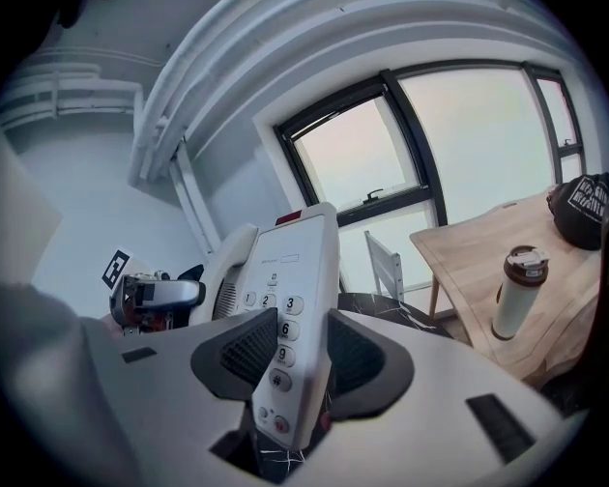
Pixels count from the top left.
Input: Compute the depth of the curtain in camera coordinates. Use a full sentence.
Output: This image doesn't seem to have a curtain in it.
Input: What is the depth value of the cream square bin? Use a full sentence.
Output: No cream square bin in view, so I can't say.
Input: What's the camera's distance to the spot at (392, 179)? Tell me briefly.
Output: The spot at (392, 179) sits 35.8 inches from the camera.
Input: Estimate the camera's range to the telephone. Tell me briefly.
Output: The camera depth at the telephone is 4.6 inches.
